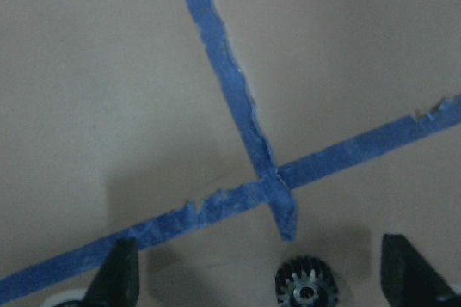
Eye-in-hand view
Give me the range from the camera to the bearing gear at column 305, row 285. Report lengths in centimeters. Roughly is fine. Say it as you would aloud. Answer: fourteen centimetres
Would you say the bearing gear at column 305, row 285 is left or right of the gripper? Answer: right
